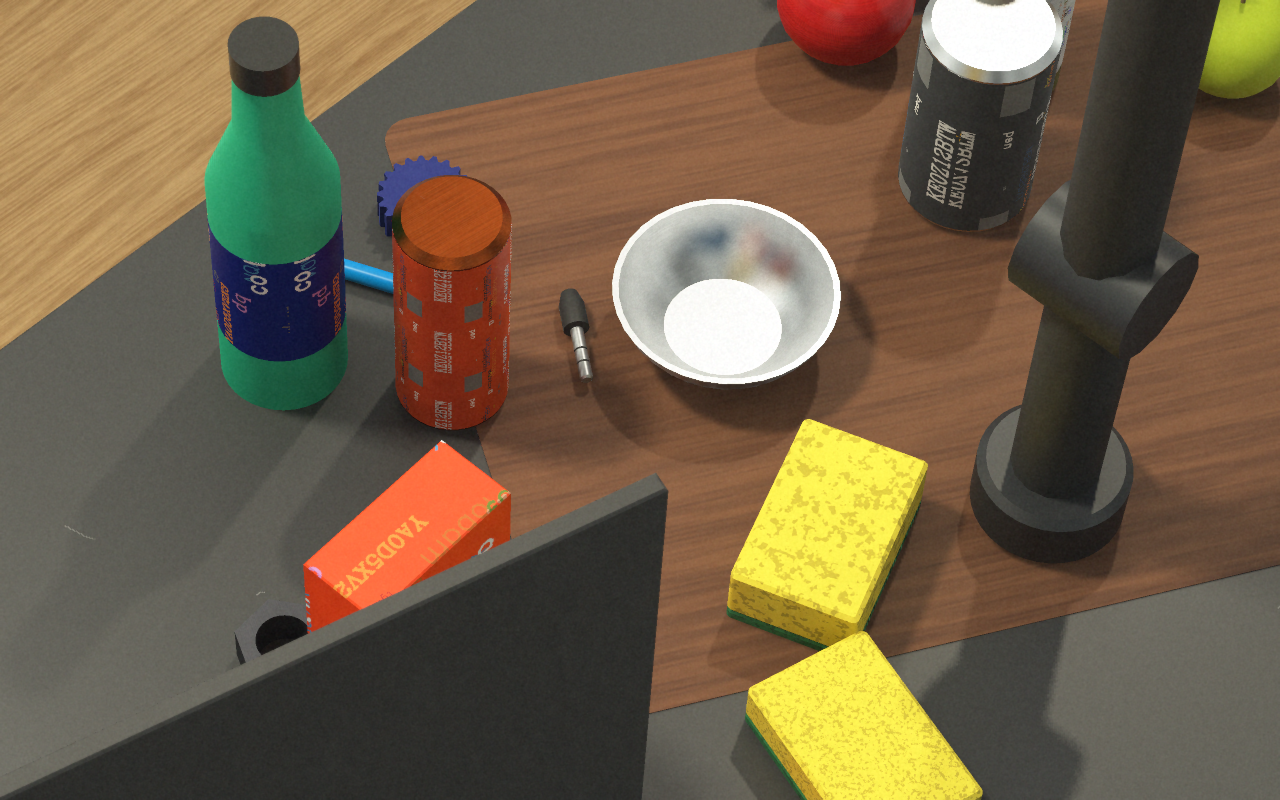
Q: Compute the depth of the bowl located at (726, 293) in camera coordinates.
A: 1.77 m.
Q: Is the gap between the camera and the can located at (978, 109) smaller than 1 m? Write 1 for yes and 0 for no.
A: 0
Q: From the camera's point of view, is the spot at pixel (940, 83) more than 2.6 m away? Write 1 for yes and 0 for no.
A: 0
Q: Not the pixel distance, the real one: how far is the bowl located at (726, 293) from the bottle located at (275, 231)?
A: 0.26 m.
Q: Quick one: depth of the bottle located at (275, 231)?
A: 1.62 m.
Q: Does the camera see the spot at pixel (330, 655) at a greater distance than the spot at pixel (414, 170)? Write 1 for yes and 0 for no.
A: 0
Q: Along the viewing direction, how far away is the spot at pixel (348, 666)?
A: 1.17 m.
